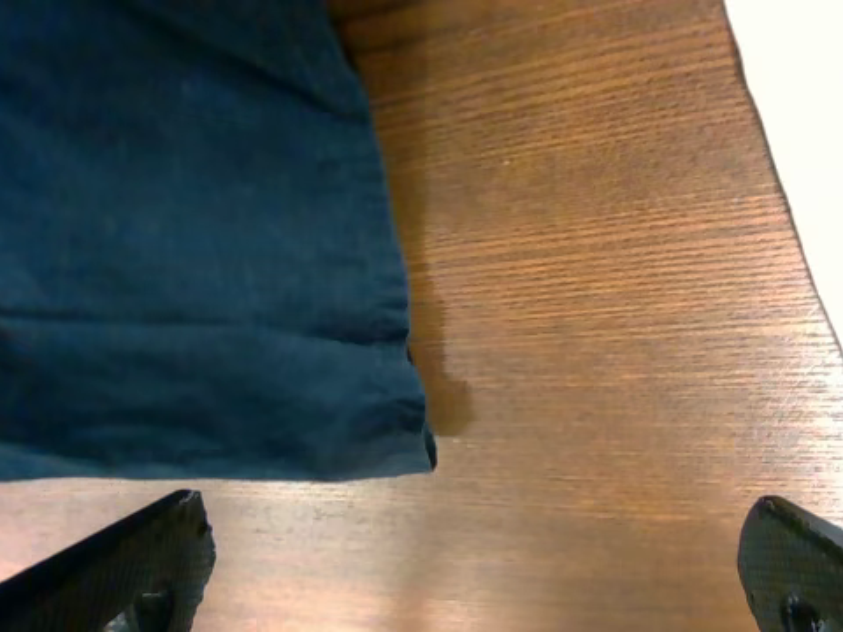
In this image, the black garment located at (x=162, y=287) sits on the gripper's left.
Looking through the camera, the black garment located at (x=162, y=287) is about 224 mm away.
